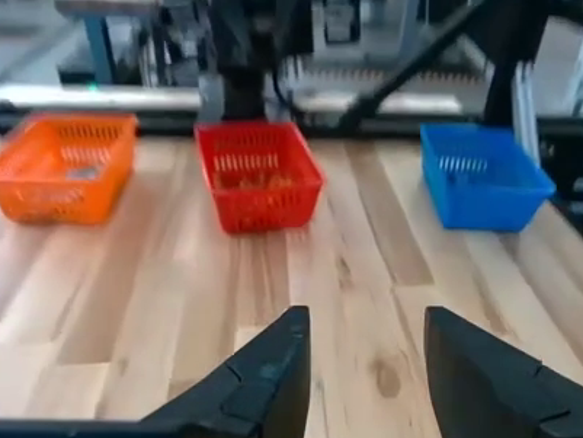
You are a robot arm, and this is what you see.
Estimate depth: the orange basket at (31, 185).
42.6 centimetres

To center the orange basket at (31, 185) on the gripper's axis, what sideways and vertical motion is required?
28.4 centimetres to the left, 3.6 centimetres down

